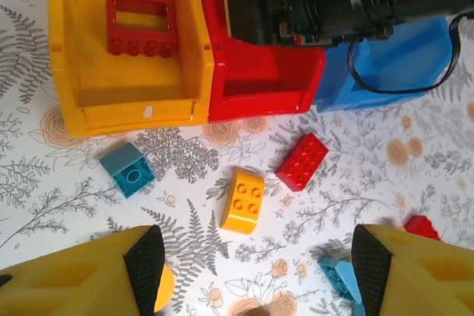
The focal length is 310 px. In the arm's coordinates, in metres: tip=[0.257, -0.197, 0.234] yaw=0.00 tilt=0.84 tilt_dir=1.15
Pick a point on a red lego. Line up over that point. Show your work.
Red lego: pixel (295, 171)
Where the gripper would land: (158, 228)
Error right in the picture ≈ 0.138 m
Error up in the picture ≈ 0.057 m
Picture right, in the arm's axes = (cos(yaw), sin(yaw)) = (cos(0.00), sin(0.00)) = (1.000, 0.000)
Picture up, in the arm's axes = (-sin(yaw), cos(yaw)) = (0.000, 1.000)
Move = error right × picture right + error up × picture up = 0.138 × (1.000, 0.000) + 0.057 × (0.000, 1.000) = (0.138, 0.057) m
Target = tip + move = (0.257, -0.197) + (0.138, 0.057) = (0.395, -0.140) m
Length of the move = √(0.138² + 0.057²) = 0.149 m
Lined up already (within 0.02 m)? 0.149 ≥ 0.02, so no
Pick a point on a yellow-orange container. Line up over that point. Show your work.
Yellow-orange container: pixel (110, 94)
Where the gripper would land: (158, 228)
Error right in the picture ≈ -0.056 m
Error up in the picture ≈ 0.124 m
Picture right, in the arm's axes = (cos(yaw), sin(yaw)) = (cos(0.00), sin(0.00)) = (1.000, 0.000)
Picture up, in the arm's axes = (-sin(yaw), cos(yaw)) = (0.000, 1.000)
Move = error right × picture right + error up × picture up = -0.056 × (1.000, 0.000) + 0.124 × (0.000, 1.000) = (-0.056, 0.124) m
Target = tip + move = (0.257, -0.197) + (-0.056, 0.124) = (0.201, -0.073) m
Length of the move = √((-0.056)² + 0.124²) = 0.136 m
Lined up already (within 0.02 m)? 0.136 ≥ 0.02, so no
